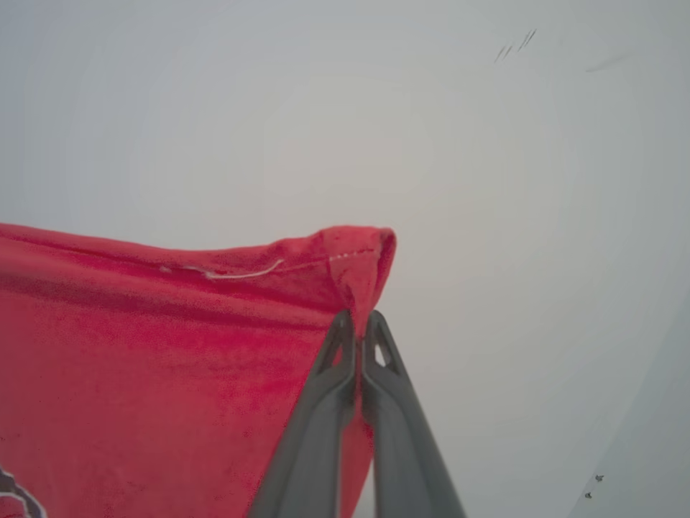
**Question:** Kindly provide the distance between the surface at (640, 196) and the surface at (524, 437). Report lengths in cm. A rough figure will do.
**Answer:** Close to 32 cm.

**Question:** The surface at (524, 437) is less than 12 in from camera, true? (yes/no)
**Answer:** No

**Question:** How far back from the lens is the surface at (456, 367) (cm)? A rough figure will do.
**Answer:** The camera is 45 cm from the surface at (456, 367).

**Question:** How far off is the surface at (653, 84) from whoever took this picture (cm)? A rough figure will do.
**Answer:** It's roughly 32 cm from the lens.

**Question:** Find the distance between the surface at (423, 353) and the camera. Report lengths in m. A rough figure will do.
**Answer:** Approximately 0.46 m.

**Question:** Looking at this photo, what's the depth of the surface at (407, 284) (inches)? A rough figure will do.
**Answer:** The camera is 18 in from the surface at (407, 284).

